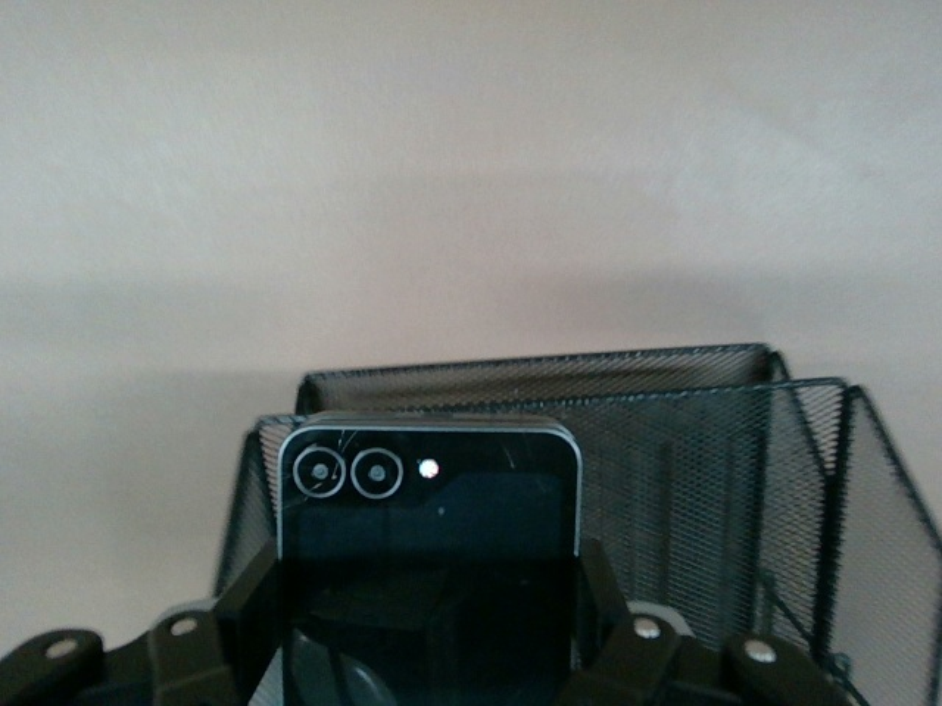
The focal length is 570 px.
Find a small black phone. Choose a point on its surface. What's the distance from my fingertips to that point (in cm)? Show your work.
Where the fingertips would meet: pixel (437, 562), depth ≈ 16.4 cm
Small black phone: pixel (430, 528), depth ≈ 13.9 cm
Ahead = object depth - fingertip depth = 13.9 - 16.4 = -2.5 cm
Right of the fingertips ≈ 0.0 cm
Down from the fingertips ≈ -1.7 cm
Distance = √(ahead² + right² + down²) = √((-2.5)² + 0.0² + (-1.7)²) = 3.0 cm
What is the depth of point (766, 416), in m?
0.298
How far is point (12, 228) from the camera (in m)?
0.265
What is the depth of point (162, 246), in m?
0.270
